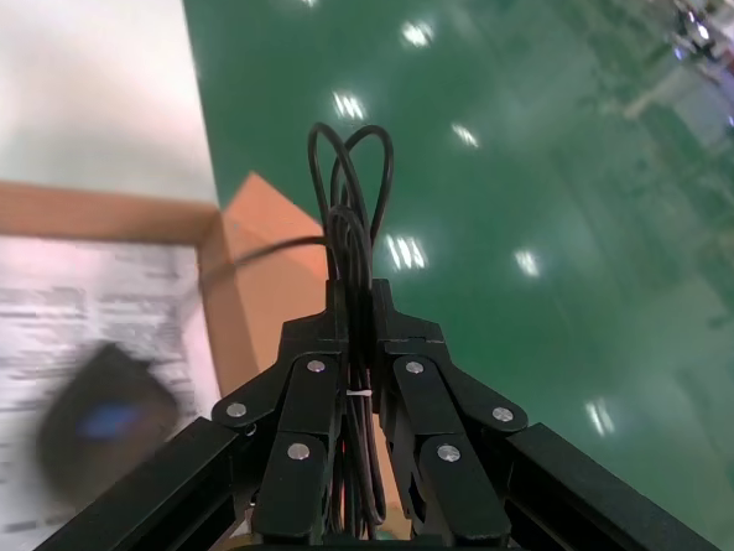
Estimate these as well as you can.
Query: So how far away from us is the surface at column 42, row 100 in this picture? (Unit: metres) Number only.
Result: 0.416
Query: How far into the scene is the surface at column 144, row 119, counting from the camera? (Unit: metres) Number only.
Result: 0.458
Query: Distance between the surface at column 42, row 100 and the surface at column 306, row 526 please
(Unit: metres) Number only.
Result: 0.460
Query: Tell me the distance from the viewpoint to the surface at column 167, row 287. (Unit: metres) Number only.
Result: 0.380
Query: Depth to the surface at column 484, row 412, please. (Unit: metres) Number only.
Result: 0.102
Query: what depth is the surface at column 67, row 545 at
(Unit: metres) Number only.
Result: 0.067
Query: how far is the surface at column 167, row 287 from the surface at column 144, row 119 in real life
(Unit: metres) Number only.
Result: 0.172
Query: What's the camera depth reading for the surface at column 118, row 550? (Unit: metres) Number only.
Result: 0.068
